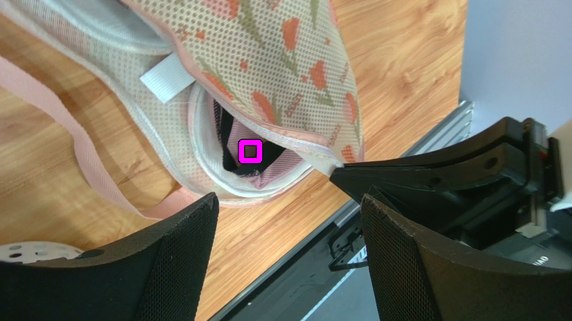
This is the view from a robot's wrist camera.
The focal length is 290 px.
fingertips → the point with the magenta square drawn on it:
0.116 m
